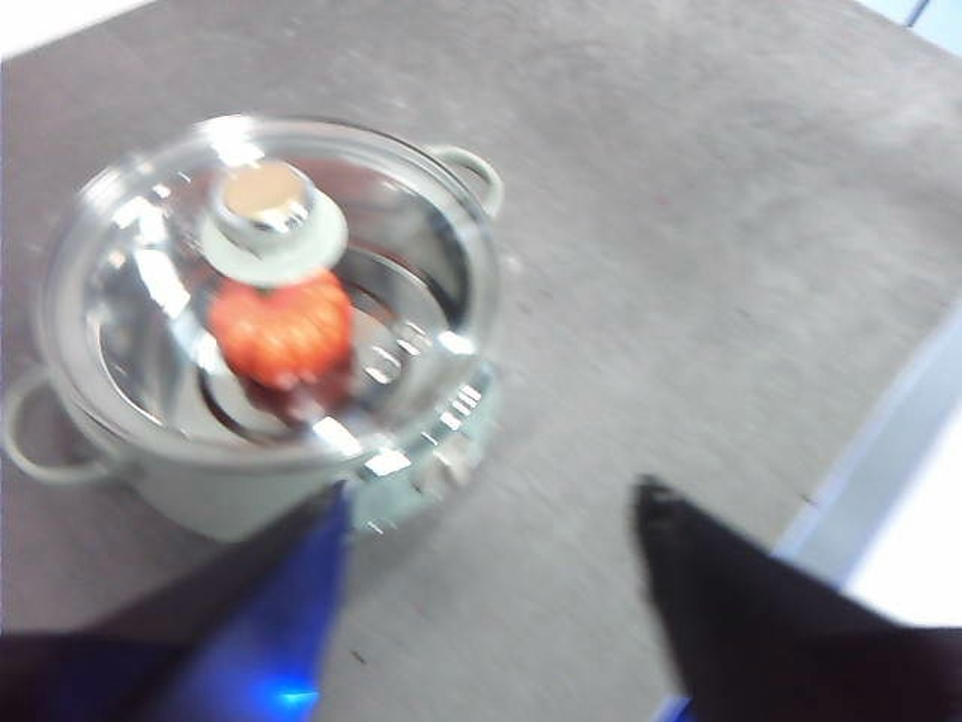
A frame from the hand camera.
Q: Can I get the width of the lid near (x=248, y=206) (meters)?
A: 0.237
